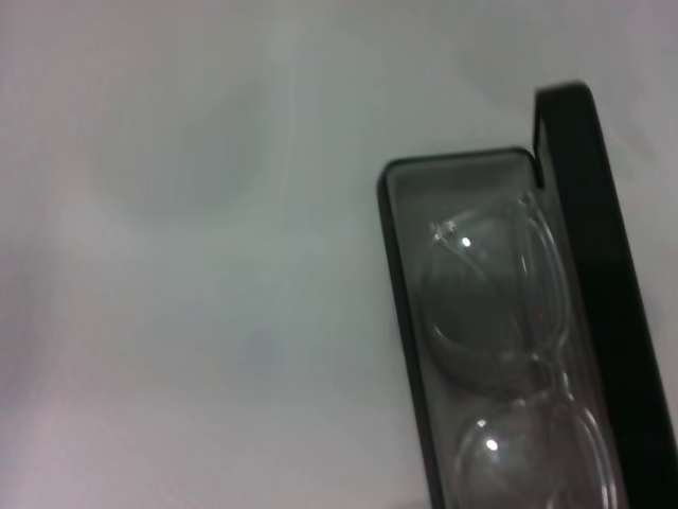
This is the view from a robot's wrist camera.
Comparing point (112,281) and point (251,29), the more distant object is point (251,29).
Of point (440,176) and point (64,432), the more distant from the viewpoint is point (440,176).
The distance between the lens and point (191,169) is 25.8 centimeters.
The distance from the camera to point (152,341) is 23.9 centimeters.
